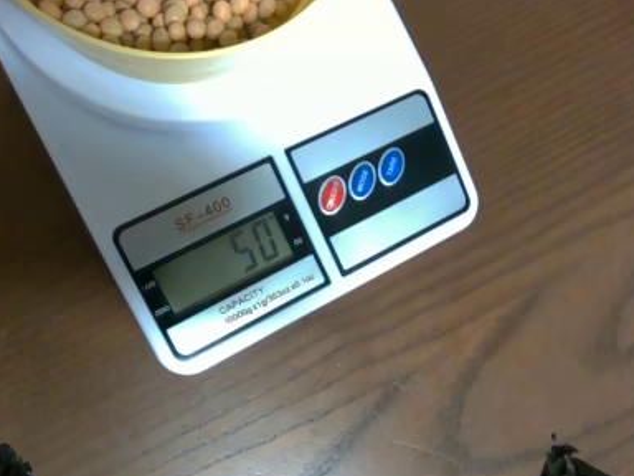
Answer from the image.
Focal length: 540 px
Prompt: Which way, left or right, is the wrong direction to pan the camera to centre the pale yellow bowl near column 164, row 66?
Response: right

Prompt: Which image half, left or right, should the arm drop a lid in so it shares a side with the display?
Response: left

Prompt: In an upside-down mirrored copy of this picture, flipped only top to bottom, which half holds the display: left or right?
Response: left

